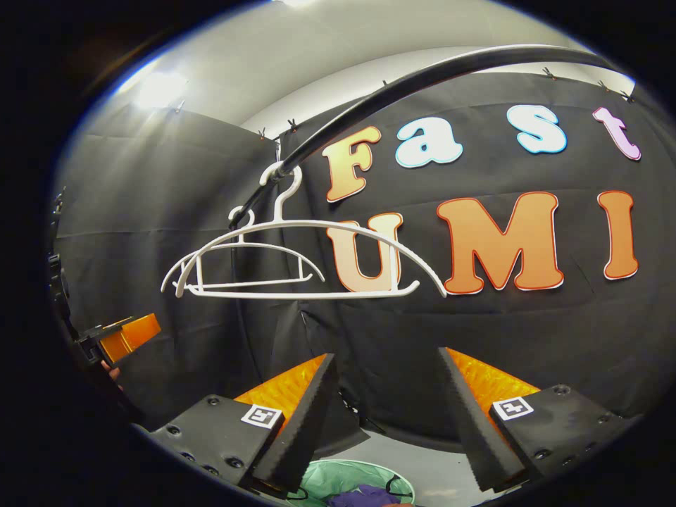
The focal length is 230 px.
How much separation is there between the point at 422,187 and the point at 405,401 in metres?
0.974

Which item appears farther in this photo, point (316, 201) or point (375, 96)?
point (316, 201)

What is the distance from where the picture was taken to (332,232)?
0.867 meters

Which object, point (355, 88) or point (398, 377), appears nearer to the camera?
point (398, 377)

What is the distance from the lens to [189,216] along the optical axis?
0.804m

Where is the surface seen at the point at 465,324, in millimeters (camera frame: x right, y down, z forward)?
(368, 239, 556)

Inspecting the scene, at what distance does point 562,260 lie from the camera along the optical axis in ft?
1.226

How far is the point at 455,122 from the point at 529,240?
0.504 meters

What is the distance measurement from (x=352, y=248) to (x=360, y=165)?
362mm

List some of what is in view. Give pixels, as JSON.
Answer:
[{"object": "green laundry hamper", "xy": [327, 474]}, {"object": "rail", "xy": [419, 74]}]

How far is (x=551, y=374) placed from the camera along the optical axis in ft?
1.133

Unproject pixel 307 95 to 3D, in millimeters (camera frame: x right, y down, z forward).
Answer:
(-395, -1744, 1698)

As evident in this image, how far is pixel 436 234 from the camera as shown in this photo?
607 millimetres

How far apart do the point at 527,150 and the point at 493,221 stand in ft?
0.975

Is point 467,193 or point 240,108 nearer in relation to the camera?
point 467,193

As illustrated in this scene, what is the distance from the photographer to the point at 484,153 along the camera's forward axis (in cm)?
51.3

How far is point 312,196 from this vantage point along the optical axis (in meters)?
0.939

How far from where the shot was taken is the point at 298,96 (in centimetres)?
177.9
